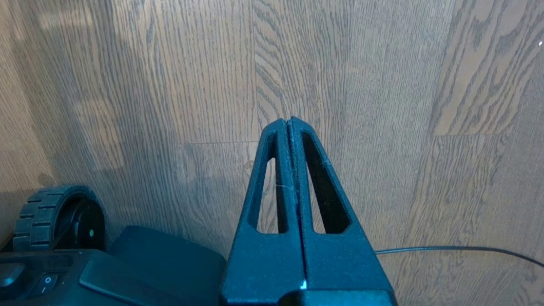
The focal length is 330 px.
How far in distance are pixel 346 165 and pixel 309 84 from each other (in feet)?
0.46

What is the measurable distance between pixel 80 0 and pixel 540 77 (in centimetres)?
61.6

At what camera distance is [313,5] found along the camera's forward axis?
1.325ft

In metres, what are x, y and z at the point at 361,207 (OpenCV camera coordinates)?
(0.147, 0.089, 0.551)

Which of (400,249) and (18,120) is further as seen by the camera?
(400,249)

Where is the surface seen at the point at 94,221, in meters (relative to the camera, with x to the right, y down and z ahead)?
(-0.276, 0.107, 0.505)

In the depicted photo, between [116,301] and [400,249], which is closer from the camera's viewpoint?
[116,301]

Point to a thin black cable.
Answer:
(485, 249)

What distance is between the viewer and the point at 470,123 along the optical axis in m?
0.48

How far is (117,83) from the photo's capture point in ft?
1.48

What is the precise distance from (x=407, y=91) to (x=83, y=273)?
0.45m

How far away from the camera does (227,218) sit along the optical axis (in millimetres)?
566

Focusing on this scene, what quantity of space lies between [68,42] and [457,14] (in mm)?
501

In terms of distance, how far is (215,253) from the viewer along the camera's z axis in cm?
56.5

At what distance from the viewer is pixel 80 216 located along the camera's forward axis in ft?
1.55

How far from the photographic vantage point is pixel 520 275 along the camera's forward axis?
2.123ft

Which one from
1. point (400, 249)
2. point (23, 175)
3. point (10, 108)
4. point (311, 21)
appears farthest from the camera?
point (400, 249)

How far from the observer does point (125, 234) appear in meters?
0.49
